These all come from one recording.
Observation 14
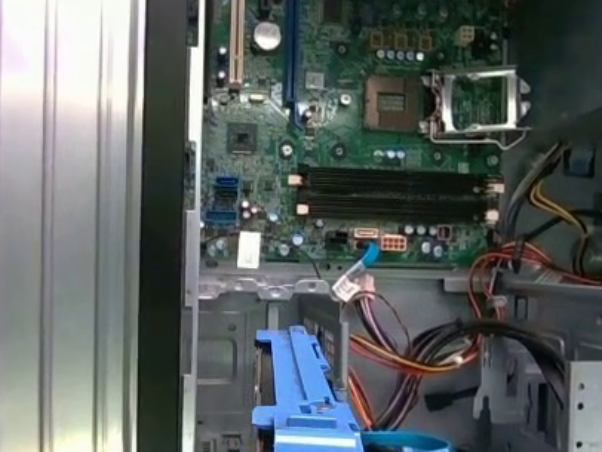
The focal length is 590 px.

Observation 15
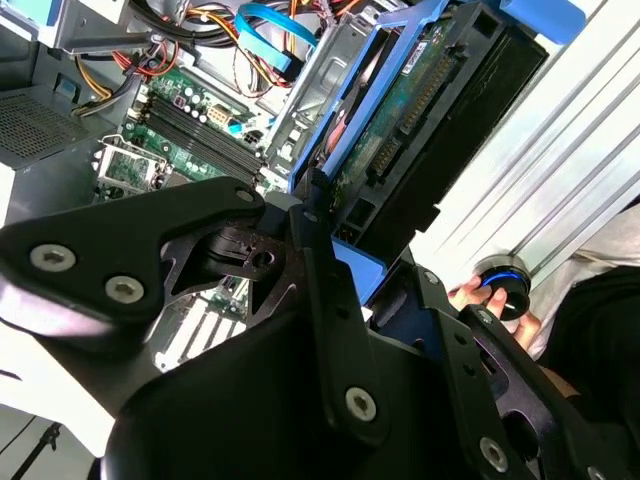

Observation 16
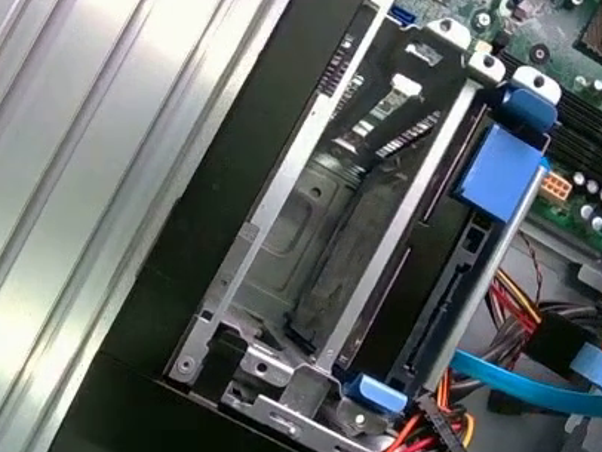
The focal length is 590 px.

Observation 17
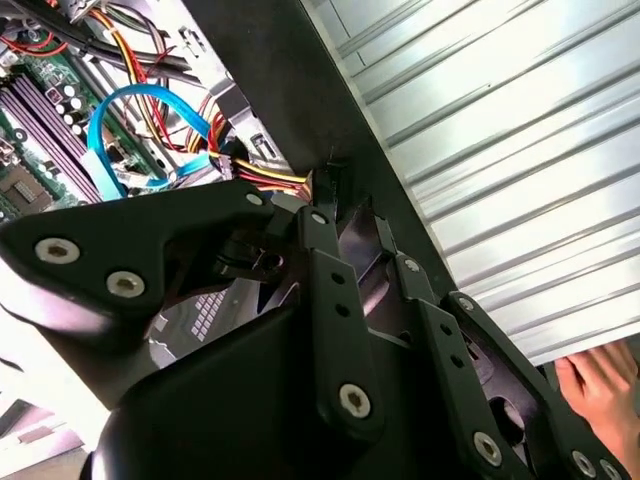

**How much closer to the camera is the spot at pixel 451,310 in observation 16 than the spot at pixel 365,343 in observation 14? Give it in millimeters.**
178

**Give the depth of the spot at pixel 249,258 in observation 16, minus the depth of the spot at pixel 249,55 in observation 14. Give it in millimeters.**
-257

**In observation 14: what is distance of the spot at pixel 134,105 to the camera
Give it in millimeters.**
439

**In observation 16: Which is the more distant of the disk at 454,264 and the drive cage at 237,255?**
disk

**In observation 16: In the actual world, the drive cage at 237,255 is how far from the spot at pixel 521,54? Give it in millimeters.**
260

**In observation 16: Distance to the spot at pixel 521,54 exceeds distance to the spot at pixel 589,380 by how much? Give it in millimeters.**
201

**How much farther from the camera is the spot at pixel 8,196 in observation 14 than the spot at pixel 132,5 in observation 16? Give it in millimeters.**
75

